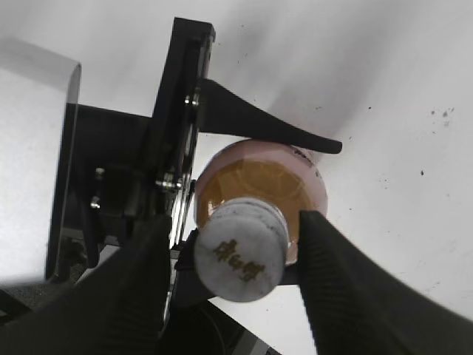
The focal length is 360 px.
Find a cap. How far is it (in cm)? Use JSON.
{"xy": [240, 252], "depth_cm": 10.6}
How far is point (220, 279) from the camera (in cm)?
10.8
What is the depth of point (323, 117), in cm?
31.4
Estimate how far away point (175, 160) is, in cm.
16.1
